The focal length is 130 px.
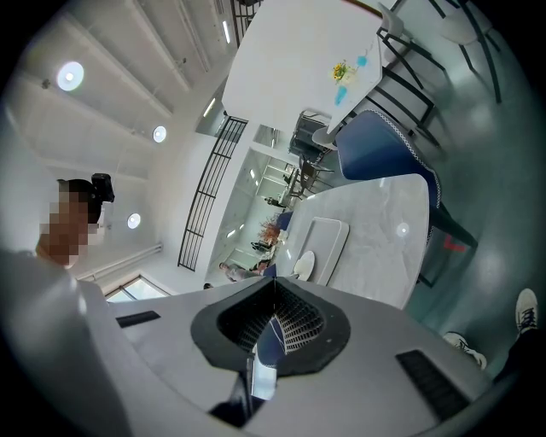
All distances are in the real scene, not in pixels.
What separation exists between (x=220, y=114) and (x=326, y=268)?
20.177ft

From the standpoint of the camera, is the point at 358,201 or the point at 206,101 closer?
the point at 358,201

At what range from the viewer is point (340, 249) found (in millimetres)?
350

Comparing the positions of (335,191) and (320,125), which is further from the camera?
(320,125)

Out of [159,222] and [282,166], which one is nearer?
[159,222]

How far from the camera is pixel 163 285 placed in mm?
2938

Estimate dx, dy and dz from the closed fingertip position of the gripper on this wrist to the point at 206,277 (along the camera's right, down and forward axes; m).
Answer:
(-2.547, 2.368, 4.155)

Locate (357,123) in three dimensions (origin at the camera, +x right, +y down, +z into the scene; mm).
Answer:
(305, -332, 368)

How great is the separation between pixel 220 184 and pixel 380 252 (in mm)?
4429

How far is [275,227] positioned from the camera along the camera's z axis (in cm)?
109.1

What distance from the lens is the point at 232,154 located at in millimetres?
3949

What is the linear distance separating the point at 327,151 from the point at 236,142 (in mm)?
2966

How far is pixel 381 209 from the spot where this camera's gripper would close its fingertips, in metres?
0.31

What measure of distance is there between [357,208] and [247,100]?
409.1 centimetres

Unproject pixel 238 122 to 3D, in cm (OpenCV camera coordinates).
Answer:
(-128.4, -324.7, 395.1)

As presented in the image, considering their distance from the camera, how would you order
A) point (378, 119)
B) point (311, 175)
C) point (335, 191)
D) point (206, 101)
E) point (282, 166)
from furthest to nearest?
point (282, 166), point (206, 101), point (311, 175), point (335, 191), point (378, 119)

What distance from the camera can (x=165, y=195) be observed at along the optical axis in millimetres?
3844

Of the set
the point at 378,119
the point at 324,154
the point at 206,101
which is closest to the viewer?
the point at 378,119

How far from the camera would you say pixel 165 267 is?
3.56 metres

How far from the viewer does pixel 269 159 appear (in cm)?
635.8

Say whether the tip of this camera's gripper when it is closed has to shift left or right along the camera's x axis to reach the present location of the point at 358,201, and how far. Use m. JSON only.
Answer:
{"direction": "right", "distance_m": 0.265}

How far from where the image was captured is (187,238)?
4.07 meters

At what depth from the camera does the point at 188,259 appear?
13.481 ft

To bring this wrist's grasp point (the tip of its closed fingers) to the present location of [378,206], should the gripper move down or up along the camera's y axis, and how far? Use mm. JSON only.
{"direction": "up", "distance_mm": 70}

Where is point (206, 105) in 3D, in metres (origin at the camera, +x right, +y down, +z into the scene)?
(-2.580, -4.134, 3.726)

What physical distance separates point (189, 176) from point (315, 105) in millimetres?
4325

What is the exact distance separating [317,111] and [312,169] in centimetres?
165.9
